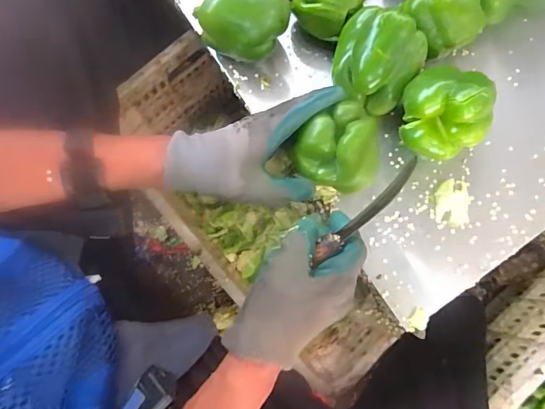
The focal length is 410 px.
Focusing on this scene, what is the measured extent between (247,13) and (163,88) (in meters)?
0.260

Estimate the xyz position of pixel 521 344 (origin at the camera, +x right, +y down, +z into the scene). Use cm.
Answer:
(37.5, 20.7, 63.5)

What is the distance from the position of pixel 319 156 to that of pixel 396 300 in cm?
18.3

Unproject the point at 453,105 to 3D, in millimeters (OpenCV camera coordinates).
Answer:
(179, -100, 394)

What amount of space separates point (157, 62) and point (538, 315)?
69.9 cm

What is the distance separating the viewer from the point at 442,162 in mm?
484

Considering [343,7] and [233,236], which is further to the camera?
[233,236]

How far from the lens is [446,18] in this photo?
0.438 metres

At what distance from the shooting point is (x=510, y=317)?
0.722m

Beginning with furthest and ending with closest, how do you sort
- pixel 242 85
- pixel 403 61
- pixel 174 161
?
1. pixel 242 85
2. pixel 403 61
3. pixel 174 161

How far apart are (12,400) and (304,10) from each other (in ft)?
1.507

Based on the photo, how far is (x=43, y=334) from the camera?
34.3 cm

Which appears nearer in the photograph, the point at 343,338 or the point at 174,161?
the point at 174,161

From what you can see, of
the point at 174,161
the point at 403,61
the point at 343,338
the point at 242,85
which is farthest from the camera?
the point at 343,338

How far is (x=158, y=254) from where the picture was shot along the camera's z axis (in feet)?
2.715

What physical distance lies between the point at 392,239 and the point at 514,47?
11.73 inches

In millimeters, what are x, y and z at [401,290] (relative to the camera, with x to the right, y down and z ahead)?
(142, 92, 459)

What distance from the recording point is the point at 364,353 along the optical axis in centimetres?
55.8

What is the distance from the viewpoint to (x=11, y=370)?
31.6 centimetres

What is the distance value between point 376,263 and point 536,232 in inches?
7.33

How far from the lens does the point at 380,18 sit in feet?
1.367

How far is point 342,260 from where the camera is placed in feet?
1.245

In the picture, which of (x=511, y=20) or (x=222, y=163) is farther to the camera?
(x=511, y=20)
